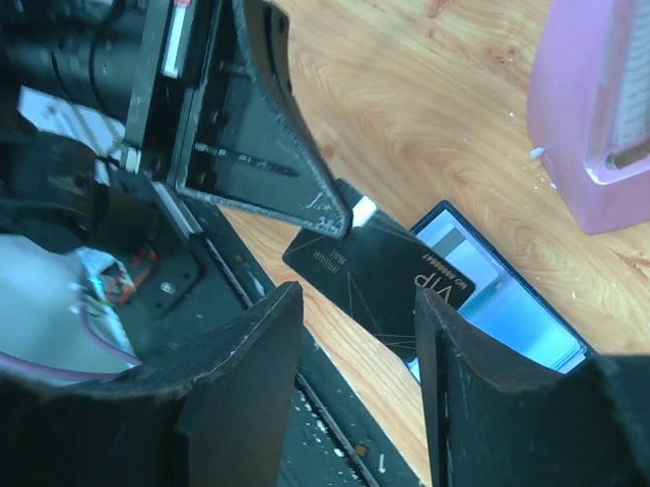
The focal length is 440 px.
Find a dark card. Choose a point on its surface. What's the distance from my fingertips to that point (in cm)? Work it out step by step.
Where the fingertips would meet: at (356, 293), depth ≈ 14.9 cm
Dark card: at (365, 269), depth ≈ 21.2 cm
Forward = object depth - fingertip depth = 21.2 - 14.9 = 6.3 cm
Right of the fingertips ≈ 0.1 cm
Down from the fingertips ≈ -0.4 cm
Straight-line distance = √(forward² + right² + down²) = √(6.3² + 0.1² + (-0.4)²) = 6.3 cm
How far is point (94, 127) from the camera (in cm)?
50.3
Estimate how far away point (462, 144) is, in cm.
34.9
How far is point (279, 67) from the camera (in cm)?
21.7
